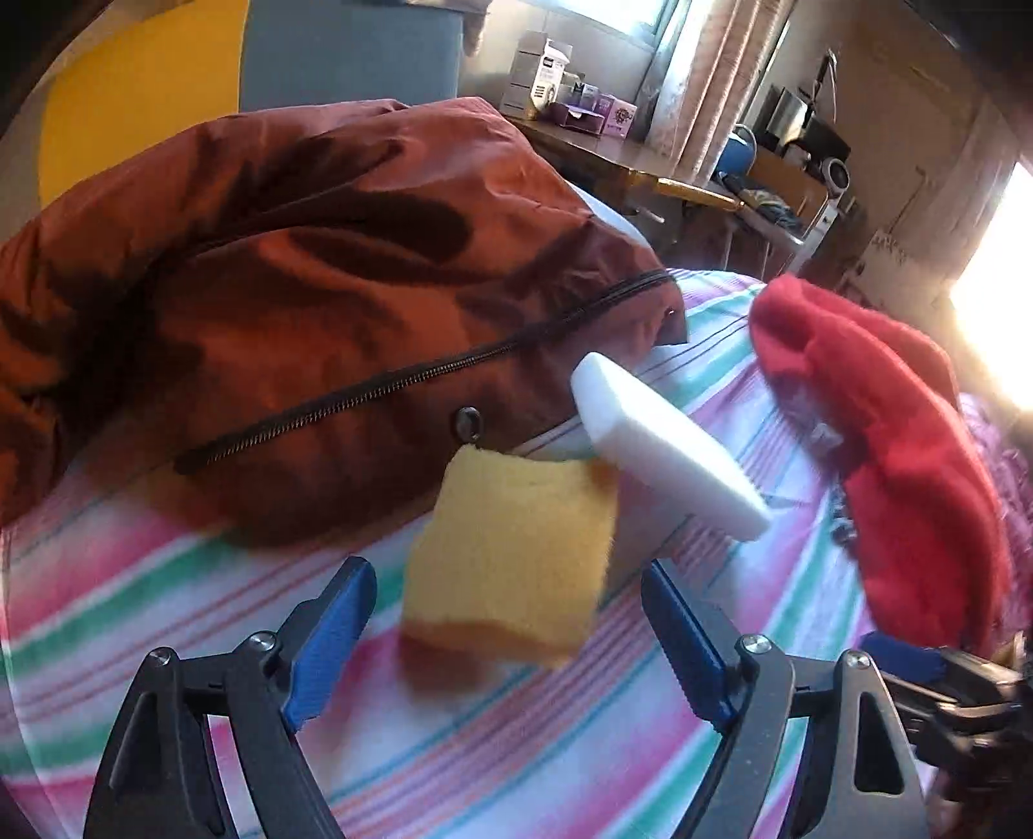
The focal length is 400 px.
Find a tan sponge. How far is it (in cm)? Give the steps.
Pixel: (507, 563)
Edge pixels: (420, 534), (606, 570)
Span in the image = √((606 - 420)² + (570 - 534)²) = 189 px
True span ≈ 5.4 cm
Distance = focal length · true span / span in the image = 400 · 5.4 / 189 = 11.4 cm
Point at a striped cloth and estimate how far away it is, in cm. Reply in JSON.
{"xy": [425, 744], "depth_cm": 10.0}
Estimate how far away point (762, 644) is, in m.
0.07
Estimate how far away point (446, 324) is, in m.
0.16
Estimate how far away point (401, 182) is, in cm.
12.4
